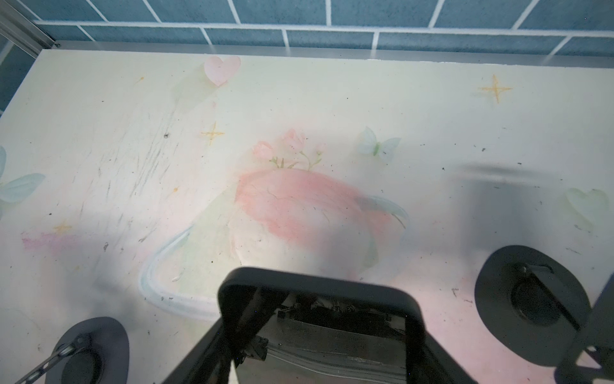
I want to know how far point [199, 280] is from the camera. Give it in centimeters. Answer: 21.6
Tell me the distance from the viewpoint to point [513, 91]. Give it in centimeters. Answer: 24.2
How far is point [64, 101] from me, looking through this camera, in centimeters? Answer: 30.8
From this vantage point, how far off is point [295, 262], in centimeters? Answer: 21.2
Give me the range from the camera to point [351, 138]. Give it in centimeters. Answer: 24.6
